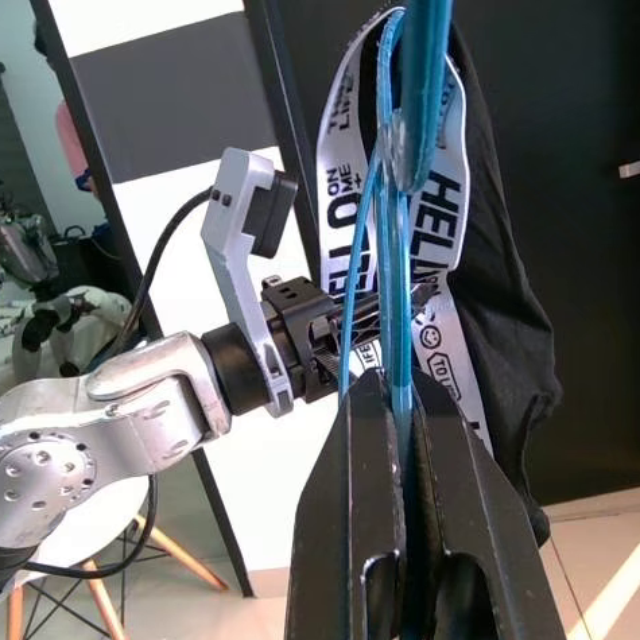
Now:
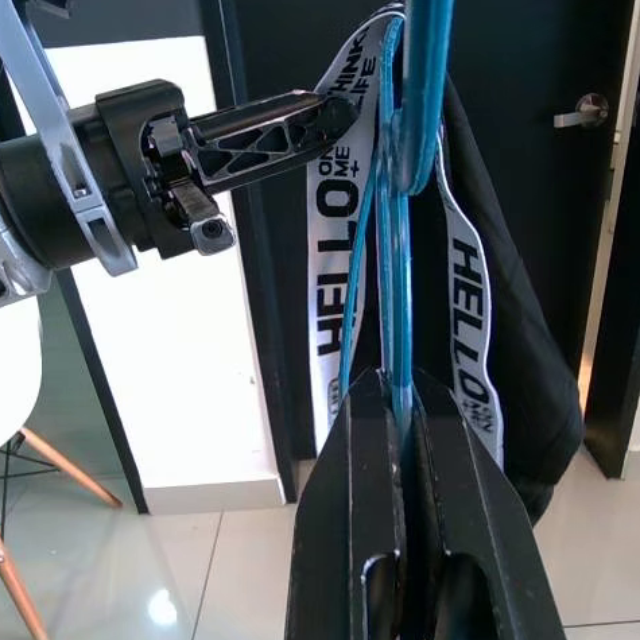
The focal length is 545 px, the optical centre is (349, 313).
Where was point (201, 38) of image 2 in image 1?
[276, 147]
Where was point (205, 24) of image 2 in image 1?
[277, 134]
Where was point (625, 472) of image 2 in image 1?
out of view
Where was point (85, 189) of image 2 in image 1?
moved
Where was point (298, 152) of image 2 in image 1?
moved
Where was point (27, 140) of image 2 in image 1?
moved
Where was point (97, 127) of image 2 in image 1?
moved
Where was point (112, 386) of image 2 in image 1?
[214, 469]
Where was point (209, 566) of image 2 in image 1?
out of view
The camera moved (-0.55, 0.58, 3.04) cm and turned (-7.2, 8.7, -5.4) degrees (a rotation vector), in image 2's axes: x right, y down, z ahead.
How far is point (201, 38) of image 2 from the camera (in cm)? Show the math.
In image 1: (276, 147)
Lens distortion: small
Without the rotation = (276, 147) rotated by (7.2, -8.7, 5.4) degrees = (204, 51)
Shift in y = 51 - 38 = 13 px
Pixels from centre = 51 - 313 = -262 px
Depth = (focal length * move down - pixels from centre * move ahead) / shift = (545 * 0.58 - (-262) * 3.04) / 13 = (316.1 - (-796.48)) / 13 = 1112.58 / 13 = 85.6 cm
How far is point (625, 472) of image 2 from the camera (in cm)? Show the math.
In image 1: out of view, so can't triangulate
Estimated depth: about 115.0 cm
